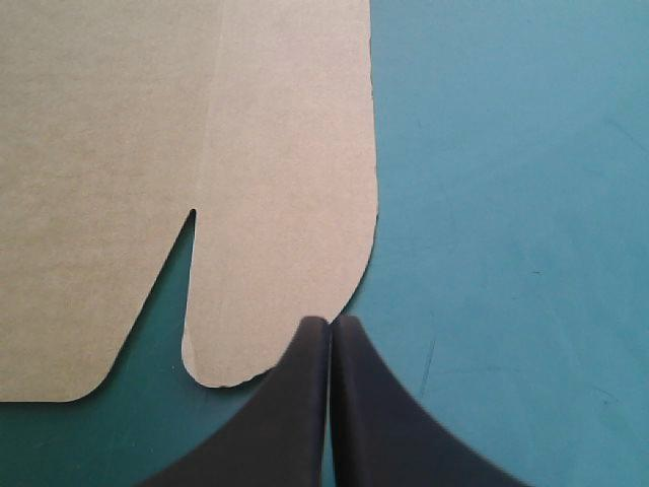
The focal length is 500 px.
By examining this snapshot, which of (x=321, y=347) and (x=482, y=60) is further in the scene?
(x=482, y=60)

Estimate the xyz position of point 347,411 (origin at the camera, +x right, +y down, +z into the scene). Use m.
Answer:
(0.004, 0.031, 0.081)

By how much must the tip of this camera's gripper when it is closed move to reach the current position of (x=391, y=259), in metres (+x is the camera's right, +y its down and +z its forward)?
(0.032, -0.013, 0.123)

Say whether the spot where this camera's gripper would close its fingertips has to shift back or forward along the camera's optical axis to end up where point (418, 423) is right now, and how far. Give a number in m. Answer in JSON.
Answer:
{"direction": "back", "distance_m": 0.047}

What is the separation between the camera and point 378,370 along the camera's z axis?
9.2cm

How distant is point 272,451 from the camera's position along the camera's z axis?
0.217 ft

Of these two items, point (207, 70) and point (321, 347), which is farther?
point (207, 70)

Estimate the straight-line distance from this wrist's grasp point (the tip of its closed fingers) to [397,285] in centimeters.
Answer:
12.1

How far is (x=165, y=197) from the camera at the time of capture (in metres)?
0.266

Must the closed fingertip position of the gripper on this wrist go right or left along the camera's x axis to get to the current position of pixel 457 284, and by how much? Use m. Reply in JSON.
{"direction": "right", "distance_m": 0.062}

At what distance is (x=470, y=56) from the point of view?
31.5 cm

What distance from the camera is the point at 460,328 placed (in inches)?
8.94

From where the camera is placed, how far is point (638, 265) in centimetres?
23.8

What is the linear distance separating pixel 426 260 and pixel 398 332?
0.129 ft

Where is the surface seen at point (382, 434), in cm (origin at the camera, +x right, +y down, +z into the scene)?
(0.8, 3.1, 7.2)

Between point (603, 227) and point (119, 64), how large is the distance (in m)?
0.291

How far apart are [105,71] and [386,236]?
20.3 centimetres

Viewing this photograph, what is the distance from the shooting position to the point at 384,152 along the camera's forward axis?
27.7cm

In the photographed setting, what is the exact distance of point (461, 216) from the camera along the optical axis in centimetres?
25.5

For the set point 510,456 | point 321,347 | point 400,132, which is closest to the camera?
point 321,347

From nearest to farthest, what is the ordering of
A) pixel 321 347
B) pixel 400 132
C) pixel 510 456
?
pixel 321 347 < pixel 510 456 < pixel 400 132

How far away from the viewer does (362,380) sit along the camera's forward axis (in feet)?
0.289

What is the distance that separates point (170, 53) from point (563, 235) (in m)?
0.251

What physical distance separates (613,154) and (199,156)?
0.733ft

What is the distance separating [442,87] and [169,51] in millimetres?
171

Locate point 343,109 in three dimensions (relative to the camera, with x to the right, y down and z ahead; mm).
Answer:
(11, -64, 291)

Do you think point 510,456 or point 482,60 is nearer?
point 510,456
